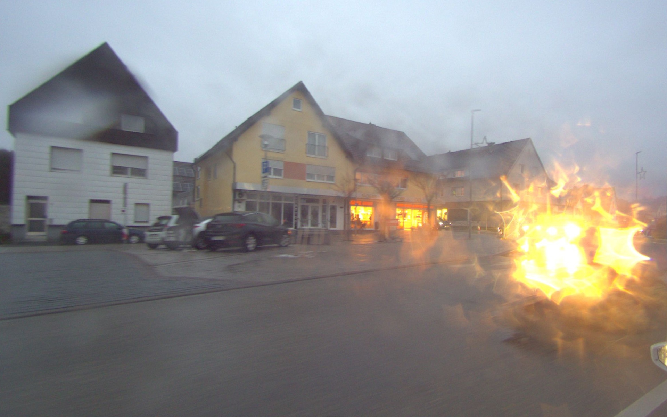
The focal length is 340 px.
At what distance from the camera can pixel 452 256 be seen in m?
11.2

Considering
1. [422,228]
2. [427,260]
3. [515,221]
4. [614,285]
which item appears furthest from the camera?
[515,221]

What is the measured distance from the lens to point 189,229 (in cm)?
1248

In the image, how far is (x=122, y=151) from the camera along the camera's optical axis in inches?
928

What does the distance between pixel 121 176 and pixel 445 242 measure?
21.5 meters

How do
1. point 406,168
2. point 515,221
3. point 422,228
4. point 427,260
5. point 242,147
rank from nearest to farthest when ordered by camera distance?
point 427,260 → point 422,228 → point 242,147 → point 515,221 → point 406,168

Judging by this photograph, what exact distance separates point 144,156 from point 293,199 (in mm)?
11506

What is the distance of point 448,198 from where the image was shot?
174ft

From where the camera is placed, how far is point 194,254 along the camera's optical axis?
10.2m

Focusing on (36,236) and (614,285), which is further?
(36,236)

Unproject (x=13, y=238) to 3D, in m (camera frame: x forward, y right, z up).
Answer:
(20.07, -18.96, -1.55)

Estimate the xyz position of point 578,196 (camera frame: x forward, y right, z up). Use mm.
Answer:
(64934, 46057, 2696)

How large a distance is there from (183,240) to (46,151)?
1588 cm

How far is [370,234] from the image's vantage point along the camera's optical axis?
2967 cm

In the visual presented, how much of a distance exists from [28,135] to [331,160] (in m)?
21.1

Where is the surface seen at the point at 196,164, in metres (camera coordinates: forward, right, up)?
(35.89, -14.64, 4.70)

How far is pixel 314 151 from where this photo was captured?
3061cm

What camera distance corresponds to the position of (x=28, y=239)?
20481 mm

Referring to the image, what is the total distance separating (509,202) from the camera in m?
46.3

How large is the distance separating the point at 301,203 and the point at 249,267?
22.5 m

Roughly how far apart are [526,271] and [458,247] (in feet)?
16.5

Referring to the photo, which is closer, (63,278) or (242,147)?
(63,278)
